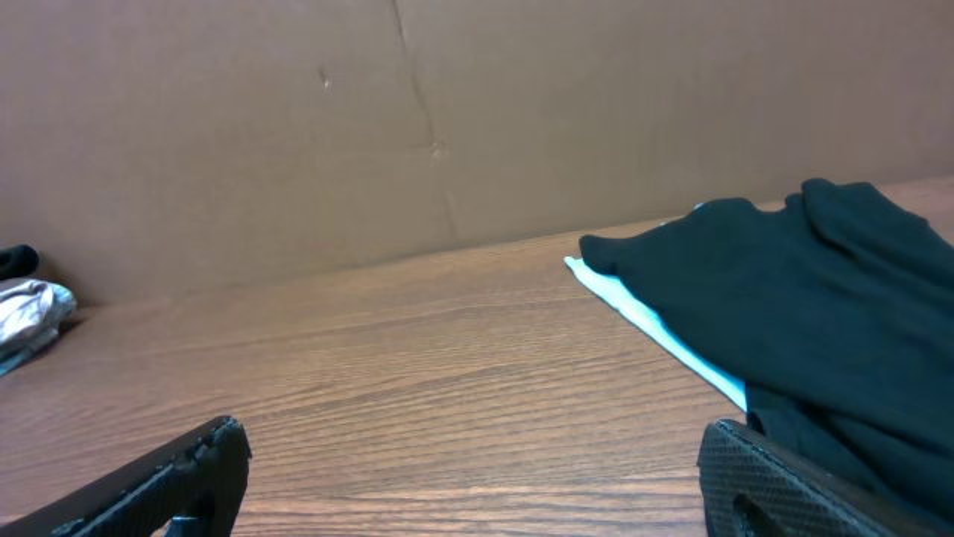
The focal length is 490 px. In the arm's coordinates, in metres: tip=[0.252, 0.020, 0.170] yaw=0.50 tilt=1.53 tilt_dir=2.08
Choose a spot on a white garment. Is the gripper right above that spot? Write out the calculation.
White garment: pixel (607, 288)
Spot straight below the gripper: below the image
Error right in the image ~ 0.094 m
Error up in the image ~ 0.351 m
Image right, in the arm's axes = (cos(yaw), sin(yaw)) = (cos(0.50), sin(0.50)) = (0.878, 0.479)
Image up, in the arm's axes = (-sin(yaw), cos(yaw)) = (-0.479, 0.878)
Move = error right * image right + error up * image up = 0.094 * (0.878, 0.479) + 0.351 * (-0.479, 0.878) = (-0.086, 0.353) m
Goal = tip + move = (0.252, 0.020) + (-0.086, 0.353) = (0.166, 0.373) m
Length of the move = sqrt((-0.086)**2 + 0.353**2) = 0.363 m
Lined up (within 0.02 m)? 0.363 >= 0.02, so no
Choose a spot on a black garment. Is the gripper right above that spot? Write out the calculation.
Black garment: pixel (802, 291)
Spot straight below the gripper: below the image
Error right in the image ~ 0.242 m
Error up in the image ~ 0.283 m
Image right, in the arm's axes = (cos(yaw), sin(yaw)) = (cos(0.50), sin(0.50)) = (0.878, 0.479)
Image up, in the arm's axes = (-sin(yaw), cos(yaw)) = (-0.479, 0.878)
Move = error right * image right + error up * image up = 0.242 * (0.878, 0.479) + 0.283 * (-0.479, 0.878) = (0.077, 0.364) m
Goal = tip + move = (0.252, 0.020) + (0.077, 0.364) = (0.329, 0.384) m
Length of the move = sqrt(0.077**2 + 0.364**2) = 0.372 m
Lined up (within 0.02 m)? 0.372 >= 0.02, so no
